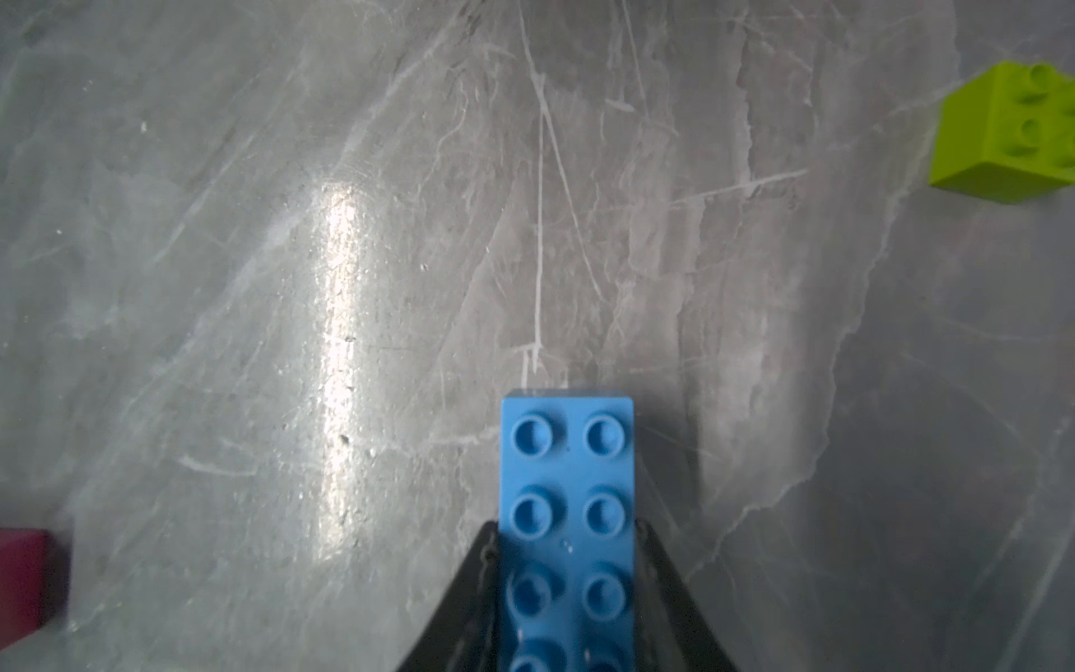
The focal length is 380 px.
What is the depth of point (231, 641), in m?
0.128
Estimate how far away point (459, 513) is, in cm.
13.1
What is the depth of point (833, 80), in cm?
13.9
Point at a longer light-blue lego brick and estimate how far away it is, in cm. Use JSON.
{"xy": [565, 437], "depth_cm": 8.5}
